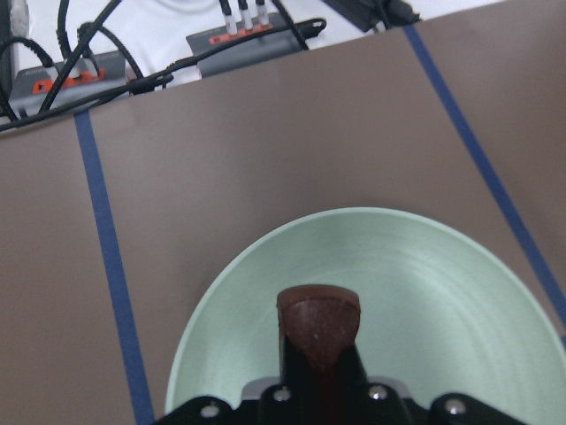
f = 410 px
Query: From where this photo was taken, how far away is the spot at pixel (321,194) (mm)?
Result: Roughly 259 millimetres from the viewpoint.
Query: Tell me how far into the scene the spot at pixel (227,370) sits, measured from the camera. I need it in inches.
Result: The depth is 8 inches.
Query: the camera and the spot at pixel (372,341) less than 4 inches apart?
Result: no
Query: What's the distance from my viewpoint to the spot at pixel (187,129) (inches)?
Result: Somewhere near 11 inches.
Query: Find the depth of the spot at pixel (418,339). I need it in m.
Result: I'd estimate 0.23 metres.
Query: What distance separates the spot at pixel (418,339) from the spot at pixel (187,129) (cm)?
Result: Just about 19 centimetres.
